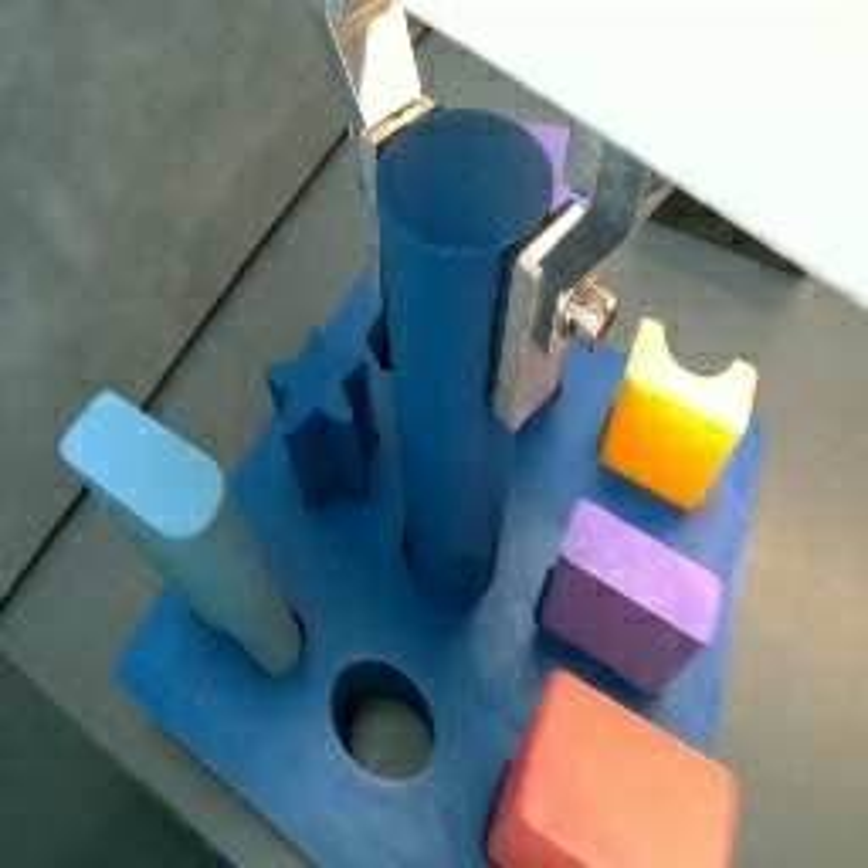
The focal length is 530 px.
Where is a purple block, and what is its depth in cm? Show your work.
Position in the image: (618, 595)
Edges: (596, 656), (660, 544)
Size in the image = √((660 - 596)² + (656 - 544)²) = 129 px
Actual size ≈ 4.8 cm
Depth = focal length · actual size / size in the image = 530 · 4.8 / 129 = 19.7 cm
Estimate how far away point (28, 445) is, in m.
0.303
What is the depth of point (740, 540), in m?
0.241
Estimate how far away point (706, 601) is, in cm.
17.8
